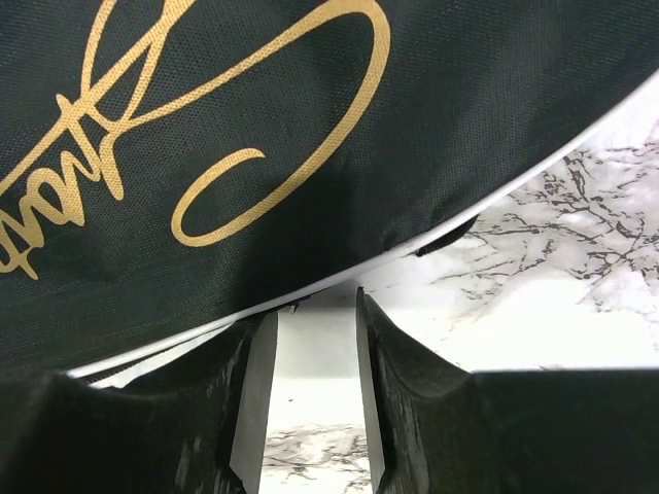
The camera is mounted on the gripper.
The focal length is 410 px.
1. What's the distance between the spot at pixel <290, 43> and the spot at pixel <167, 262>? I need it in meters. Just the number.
0.075
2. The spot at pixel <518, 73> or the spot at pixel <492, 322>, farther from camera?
spot at pixel <492, 322>
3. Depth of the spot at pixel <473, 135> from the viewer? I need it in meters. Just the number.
0.118
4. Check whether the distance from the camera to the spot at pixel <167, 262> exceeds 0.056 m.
Yep.
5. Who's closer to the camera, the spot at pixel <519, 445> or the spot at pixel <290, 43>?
spot at pixel <519, 445>
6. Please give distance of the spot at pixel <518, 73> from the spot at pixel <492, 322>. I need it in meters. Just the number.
0.093
